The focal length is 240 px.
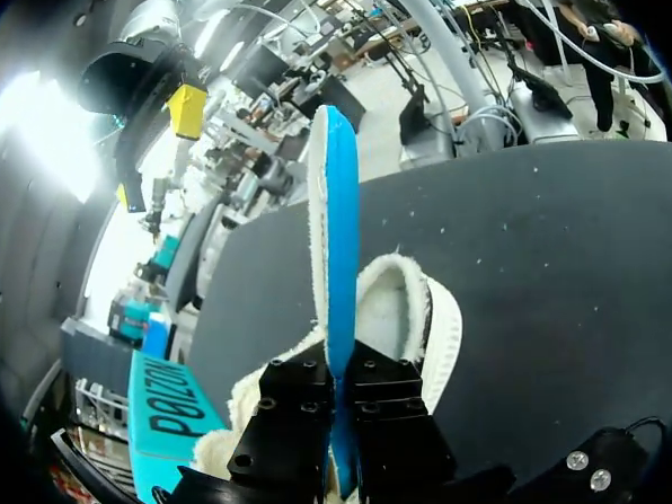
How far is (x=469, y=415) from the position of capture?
10.7 cm

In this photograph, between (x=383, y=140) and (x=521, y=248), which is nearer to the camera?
(x=521, y=248)

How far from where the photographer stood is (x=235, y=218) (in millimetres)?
1258

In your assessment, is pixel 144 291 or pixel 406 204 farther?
pixel 144 291

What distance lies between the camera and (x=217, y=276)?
551 millimetres

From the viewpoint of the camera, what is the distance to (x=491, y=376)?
11.1cm

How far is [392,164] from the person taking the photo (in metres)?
1.471

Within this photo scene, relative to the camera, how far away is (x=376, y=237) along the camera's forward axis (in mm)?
235

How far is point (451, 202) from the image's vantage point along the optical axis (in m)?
0.190

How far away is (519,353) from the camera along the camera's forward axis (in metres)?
0.105

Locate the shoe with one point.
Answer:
[412, 318]

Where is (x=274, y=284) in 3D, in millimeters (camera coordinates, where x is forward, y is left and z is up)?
(331, 88, -46)

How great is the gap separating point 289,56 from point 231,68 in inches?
61.21

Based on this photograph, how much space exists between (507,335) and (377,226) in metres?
0.163

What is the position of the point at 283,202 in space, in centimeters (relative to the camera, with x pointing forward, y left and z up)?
(217.4, 49.2, 46.6)

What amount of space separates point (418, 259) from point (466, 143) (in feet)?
2.733

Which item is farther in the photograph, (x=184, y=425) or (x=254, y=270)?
(x=254, y=270)

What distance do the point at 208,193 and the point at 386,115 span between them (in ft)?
10.675

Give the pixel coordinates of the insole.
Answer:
(336, 227)
